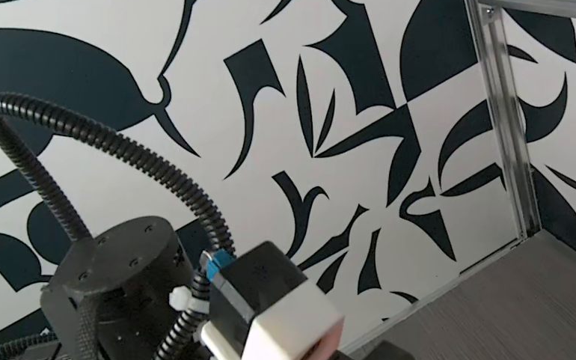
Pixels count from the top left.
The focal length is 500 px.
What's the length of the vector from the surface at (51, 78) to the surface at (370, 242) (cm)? About 50.6 cm.
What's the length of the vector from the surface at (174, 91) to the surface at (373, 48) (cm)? About 27.8 cm.
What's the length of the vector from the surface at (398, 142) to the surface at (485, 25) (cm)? About 20.4 cm.
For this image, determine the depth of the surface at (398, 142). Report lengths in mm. About 766 mm.
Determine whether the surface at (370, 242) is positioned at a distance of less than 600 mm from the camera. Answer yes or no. No.
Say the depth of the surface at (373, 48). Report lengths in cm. About 70.1 cm.
